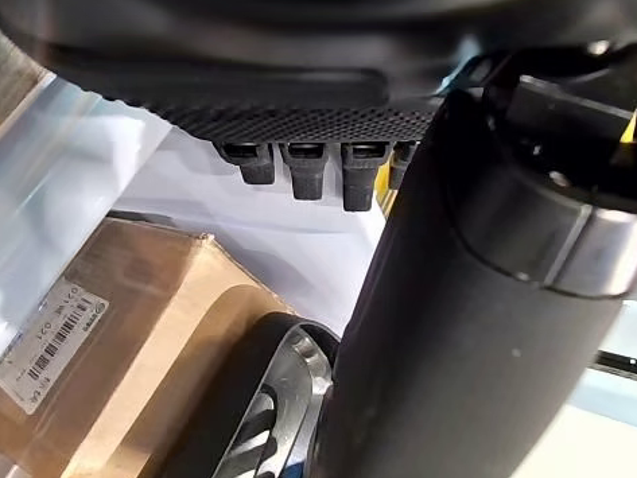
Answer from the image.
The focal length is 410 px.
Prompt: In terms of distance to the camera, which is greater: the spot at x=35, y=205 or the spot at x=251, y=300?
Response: The spot at x=251, y=300

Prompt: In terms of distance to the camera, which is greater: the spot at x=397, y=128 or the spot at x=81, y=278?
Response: The spot at x=81, y=278

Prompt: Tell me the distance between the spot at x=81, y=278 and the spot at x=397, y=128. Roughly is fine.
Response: 196 mm

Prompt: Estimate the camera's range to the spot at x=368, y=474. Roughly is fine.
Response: 74 mm

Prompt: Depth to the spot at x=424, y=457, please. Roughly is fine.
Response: 68 mm

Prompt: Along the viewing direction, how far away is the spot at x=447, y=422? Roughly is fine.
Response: 63 mm

